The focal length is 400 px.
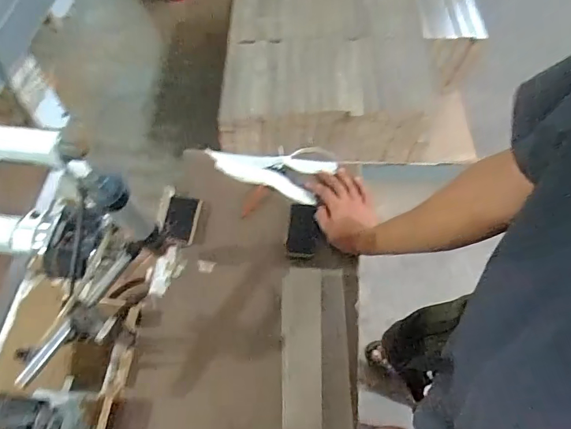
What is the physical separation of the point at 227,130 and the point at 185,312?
929 millimetres

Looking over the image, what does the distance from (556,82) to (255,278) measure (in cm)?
53.5

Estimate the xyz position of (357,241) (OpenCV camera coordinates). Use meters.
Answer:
(0.127, 0.047, 0.726)

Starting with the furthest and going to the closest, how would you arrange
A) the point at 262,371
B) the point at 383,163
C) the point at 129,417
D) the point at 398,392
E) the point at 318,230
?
the point at 383,163 → the point at 398,392 → the point at 318,230 → the point at 262,371 → the point at 129,417

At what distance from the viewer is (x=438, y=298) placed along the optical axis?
1580 millimetres

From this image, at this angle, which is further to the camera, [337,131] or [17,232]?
[337,131]

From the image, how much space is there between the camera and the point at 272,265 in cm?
76.2

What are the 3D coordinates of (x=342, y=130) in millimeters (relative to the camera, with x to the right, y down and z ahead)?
(220, -326, 1566)

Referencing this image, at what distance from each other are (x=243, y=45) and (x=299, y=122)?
1.495 ft

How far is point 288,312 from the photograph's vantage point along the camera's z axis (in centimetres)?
66.9

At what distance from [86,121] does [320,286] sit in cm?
156.9

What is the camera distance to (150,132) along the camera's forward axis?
6.468 feet

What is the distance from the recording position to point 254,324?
0.72 meters

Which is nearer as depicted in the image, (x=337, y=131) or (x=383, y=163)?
(x=337, y=131)

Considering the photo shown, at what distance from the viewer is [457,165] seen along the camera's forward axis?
184.1 cm

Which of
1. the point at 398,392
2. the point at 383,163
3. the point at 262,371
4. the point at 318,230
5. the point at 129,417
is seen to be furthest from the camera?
the point at 383,163

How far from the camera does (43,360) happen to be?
0.56 meters

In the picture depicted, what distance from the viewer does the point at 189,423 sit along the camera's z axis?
25.09 inches

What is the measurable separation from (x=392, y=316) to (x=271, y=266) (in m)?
0.98

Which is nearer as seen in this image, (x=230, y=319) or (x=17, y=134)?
(x=230, y=319)

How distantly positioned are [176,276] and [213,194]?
181mm

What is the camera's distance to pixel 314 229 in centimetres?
78.6

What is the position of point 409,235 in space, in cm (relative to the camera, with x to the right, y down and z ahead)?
(19.2, 3.3, 63.7)
